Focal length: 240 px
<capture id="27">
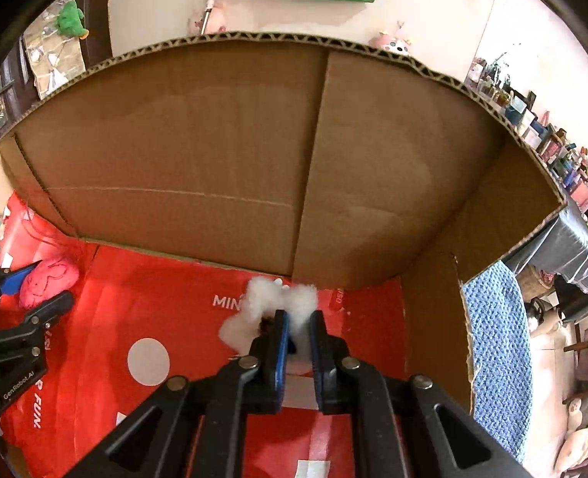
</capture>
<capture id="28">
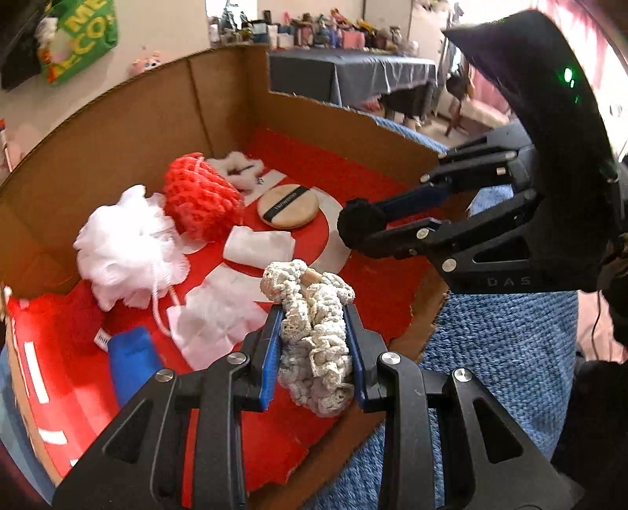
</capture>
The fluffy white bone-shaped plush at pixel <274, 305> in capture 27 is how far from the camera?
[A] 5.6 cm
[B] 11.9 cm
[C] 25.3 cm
B
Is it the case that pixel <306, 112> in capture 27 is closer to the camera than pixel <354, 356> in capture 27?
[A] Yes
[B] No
A
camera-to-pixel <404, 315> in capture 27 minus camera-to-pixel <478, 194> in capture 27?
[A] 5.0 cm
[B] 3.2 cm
A
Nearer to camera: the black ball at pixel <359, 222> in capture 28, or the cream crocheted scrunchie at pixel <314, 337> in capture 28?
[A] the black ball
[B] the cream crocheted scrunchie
B
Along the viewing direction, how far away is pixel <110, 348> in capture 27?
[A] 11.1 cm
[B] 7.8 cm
A
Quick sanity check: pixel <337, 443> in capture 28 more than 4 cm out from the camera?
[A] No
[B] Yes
B
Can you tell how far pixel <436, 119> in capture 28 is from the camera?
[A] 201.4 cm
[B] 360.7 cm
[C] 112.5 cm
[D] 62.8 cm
A
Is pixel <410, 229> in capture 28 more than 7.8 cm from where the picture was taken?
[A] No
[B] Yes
B
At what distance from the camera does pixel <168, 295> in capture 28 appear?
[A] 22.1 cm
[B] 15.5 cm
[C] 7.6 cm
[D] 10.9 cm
B
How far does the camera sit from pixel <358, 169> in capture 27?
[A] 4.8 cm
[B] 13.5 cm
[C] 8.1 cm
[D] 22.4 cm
C
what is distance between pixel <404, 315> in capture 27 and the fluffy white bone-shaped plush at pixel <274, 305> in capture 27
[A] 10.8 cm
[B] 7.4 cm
B
